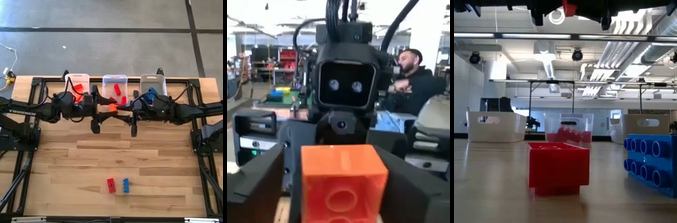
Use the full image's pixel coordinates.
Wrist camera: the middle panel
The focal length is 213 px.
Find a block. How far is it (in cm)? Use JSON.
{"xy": [343, 188], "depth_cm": 7.8}
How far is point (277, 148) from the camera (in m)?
0.098
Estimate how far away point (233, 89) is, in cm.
529.5
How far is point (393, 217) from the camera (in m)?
0.080
